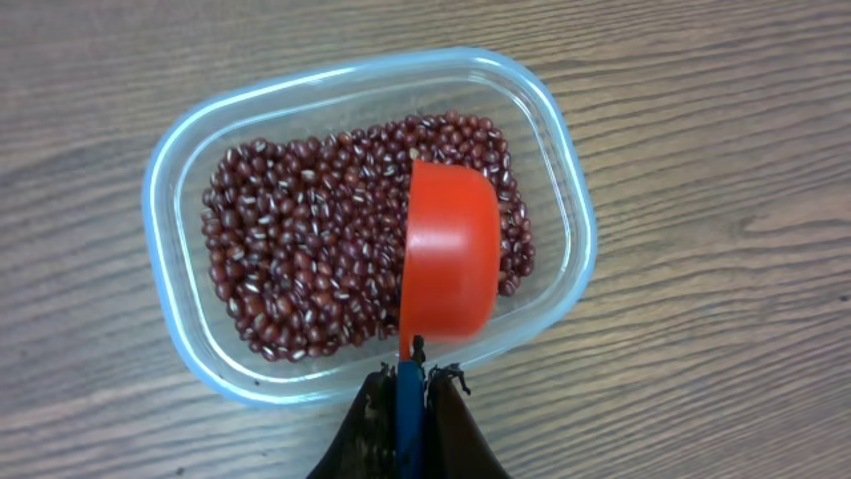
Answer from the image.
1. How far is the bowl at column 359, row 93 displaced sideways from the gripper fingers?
Should be 1.0 inches to the left.
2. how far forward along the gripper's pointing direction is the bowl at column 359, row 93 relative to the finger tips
Estimated 4.1 inches.
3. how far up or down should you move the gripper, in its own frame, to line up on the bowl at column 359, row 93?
Go 2.1 inches up.
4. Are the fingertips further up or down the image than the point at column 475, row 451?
In the image, the fingertips appear further up.
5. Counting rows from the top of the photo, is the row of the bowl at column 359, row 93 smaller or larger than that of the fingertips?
The row number is smaller for the bowl at column 359, row 93.
